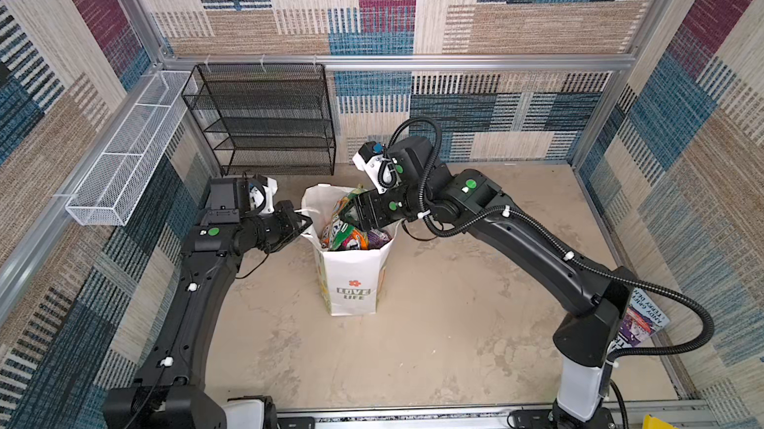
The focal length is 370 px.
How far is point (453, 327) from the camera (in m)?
0.89
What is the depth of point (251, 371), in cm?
83.0
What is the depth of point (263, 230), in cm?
65.5
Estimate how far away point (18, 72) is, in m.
0.58
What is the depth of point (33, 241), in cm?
57.9
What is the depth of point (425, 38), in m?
0.95
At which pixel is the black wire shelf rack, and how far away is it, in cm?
(257, 119), 112.9 cm
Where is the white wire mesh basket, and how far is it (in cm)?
(109, 194), 71.3 cm
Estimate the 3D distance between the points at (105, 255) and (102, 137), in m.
0.24
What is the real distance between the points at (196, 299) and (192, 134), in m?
0.80
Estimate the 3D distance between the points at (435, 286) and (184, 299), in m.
0.63
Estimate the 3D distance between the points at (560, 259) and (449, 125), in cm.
76.1
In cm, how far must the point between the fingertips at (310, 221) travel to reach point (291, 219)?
10.3
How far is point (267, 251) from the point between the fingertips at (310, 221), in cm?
11.2
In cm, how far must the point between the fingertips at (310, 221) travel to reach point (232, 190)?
22.2
